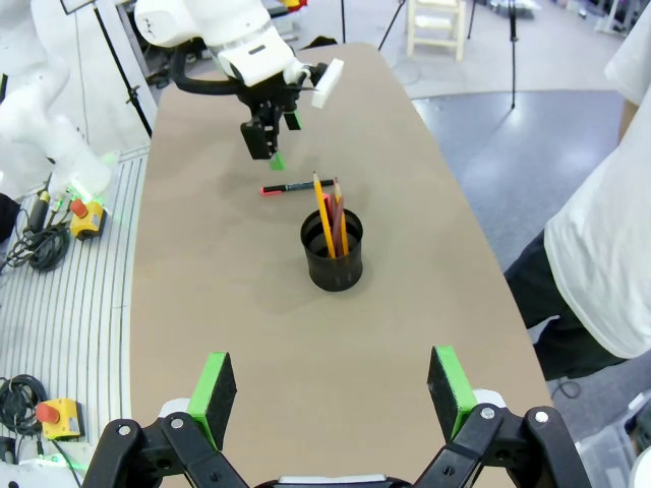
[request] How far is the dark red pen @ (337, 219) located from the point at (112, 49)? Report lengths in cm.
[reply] 104.0 cm.
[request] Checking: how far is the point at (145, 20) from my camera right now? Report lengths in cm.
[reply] 37.1 cm.
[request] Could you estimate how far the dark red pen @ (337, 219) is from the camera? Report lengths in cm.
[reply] 48.7 cm.
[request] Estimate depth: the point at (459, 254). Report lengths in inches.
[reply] 22.0 in.
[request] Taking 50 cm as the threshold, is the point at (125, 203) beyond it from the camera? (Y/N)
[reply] Y.
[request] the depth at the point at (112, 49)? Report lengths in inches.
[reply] 36.5 in.
